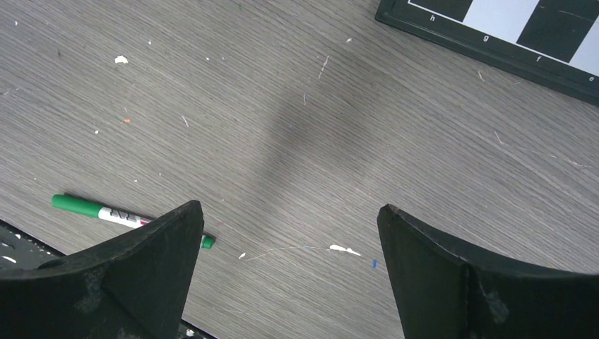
Q1. Looking down the gripper's axis, how far ahead of the tips is the green cap @ <65, 203> in mm?
A1. 65

Q2. Depth reading at the green marker in mm?
A2. 260

Q3. I need the distance from the fingertips to the black-and-white chessboard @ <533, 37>. [mm]
A3. 184

Q4. left/right distance from the fingertips to the green marker
[mm] Positive means right.
A4. -174

Q5. Tell me the sideways distance I'd have to cover to line up with the green cap @ <65, 203>. [mm] Positive means right.
A5. -194

